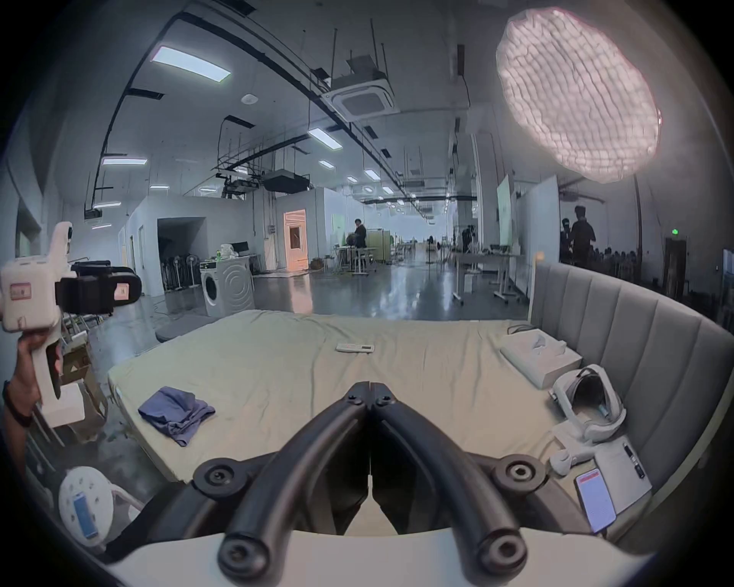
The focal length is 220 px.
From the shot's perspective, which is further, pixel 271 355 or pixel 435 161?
pixel 435 161

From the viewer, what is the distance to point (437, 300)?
3363 mm

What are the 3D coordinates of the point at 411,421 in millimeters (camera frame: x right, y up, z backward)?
(17, -49, -73)

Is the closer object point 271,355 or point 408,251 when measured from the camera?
point 271,355

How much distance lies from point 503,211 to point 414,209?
368.5 cm

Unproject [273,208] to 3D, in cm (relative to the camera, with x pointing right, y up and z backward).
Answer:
(-362.0, 332.8, -753.5)

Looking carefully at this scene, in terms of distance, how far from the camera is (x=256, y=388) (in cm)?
61.8

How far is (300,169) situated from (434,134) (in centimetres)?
489.9

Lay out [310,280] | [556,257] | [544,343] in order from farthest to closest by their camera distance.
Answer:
[310,280] > [556,257] > [544,343]

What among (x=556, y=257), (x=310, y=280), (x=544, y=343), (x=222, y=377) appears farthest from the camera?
(x=310, y=280)

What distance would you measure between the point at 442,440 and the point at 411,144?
8317 millimetres

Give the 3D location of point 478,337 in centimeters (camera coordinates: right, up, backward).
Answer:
(51.8, -20.3, -91.5)

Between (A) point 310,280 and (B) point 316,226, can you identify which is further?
(B) point 316,226

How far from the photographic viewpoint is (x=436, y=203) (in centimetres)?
663.1

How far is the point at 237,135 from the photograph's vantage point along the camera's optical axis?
15.358 ft

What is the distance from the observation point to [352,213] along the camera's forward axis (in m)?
7.53

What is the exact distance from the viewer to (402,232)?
7095 millimetres

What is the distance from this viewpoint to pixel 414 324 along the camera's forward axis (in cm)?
114.6

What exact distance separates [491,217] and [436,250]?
2.04 meters

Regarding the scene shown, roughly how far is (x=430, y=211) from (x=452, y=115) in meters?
3.31

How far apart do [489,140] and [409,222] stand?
3.78 meters

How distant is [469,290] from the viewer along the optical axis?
3.74 m

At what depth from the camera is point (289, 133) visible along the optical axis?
468.8 centimetres
